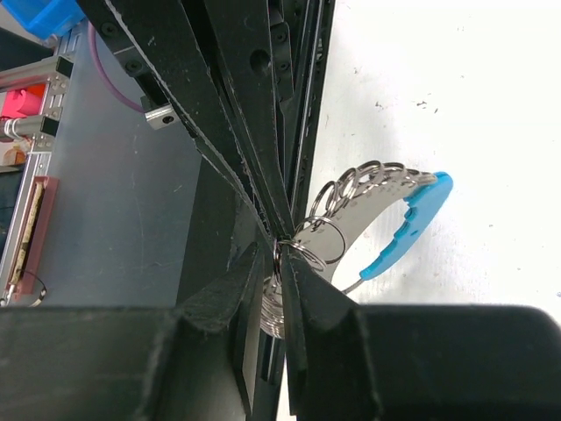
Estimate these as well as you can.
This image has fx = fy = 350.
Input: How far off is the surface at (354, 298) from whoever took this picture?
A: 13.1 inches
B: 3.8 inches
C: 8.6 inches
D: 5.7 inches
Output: A
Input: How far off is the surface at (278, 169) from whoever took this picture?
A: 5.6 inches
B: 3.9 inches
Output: A
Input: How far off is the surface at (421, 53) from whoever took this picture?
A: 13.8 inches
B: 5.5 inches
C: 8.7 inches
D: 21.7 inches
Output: A
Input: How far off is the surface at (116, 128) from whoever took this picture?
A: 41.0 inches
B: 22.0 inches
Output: B
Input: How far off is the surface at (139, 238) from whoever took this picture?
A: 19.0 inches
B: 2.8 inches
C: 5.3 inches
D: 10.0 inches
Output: A
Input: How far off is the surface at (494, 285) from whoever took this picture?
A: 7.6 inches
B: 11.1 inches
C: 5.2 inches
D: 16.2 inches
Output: B
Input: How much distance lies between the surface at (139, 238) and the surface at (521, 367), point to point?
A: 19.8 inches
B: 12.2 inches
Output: A
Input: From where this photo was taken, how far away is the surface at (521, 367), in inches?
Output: 1.2 inches
